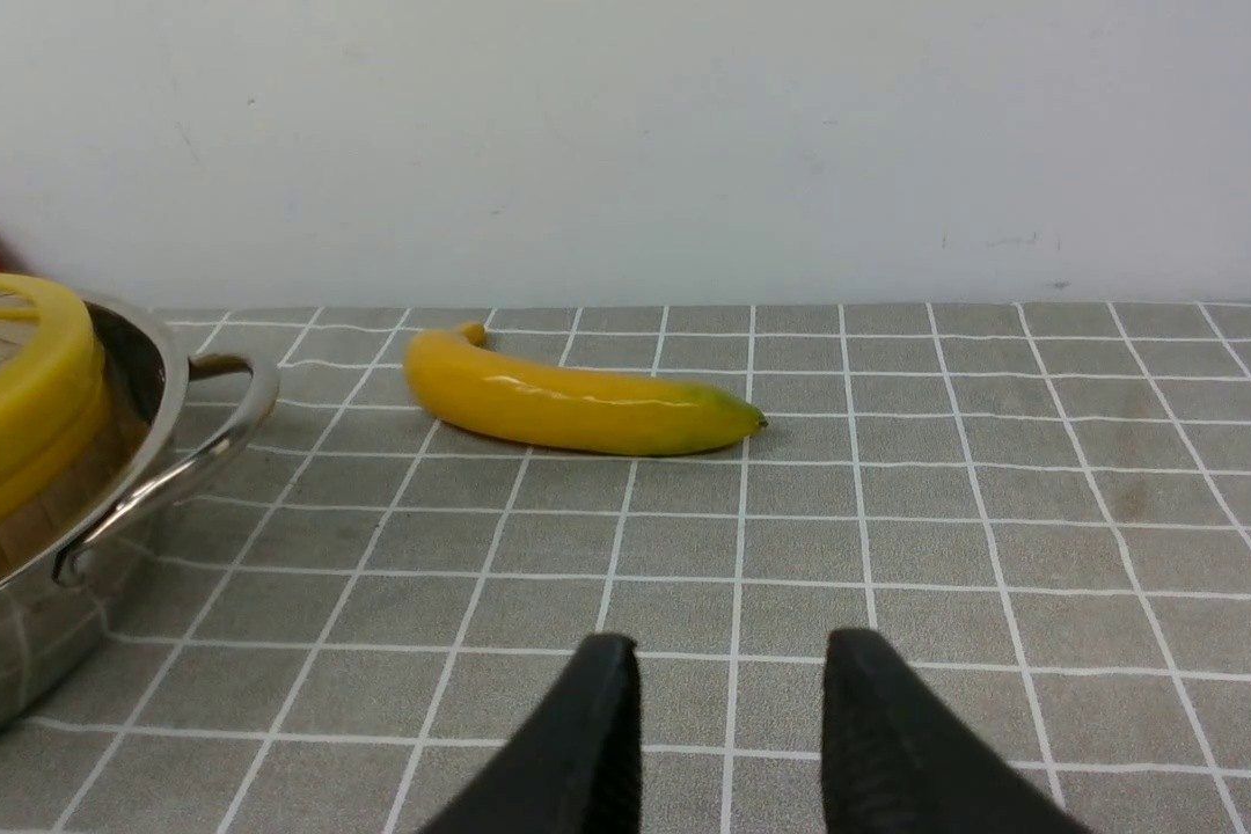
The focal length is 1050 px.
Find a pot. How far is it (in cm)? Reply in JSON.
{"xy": [27, 629], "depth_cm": 31.1}
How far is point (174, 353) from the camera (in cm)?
38.7
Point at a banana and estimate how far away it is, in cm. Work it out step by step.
Pixel: (520, 401)
Edge pixels: (404, 358), (725, 445)
Size in pixels = √((725 - 404)² + (445 - 358)²) = 333 px
True size ≈ 15.8 cm
Depth = focal length × true size / size in pixels = 1050 × 15.8 / 333 = 49.8 cm
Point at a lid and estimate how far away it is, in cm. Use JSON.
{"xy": [16, 372], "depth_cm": 33.3}
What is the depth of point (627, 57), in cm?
52.1
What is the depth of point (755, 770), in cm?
31.7
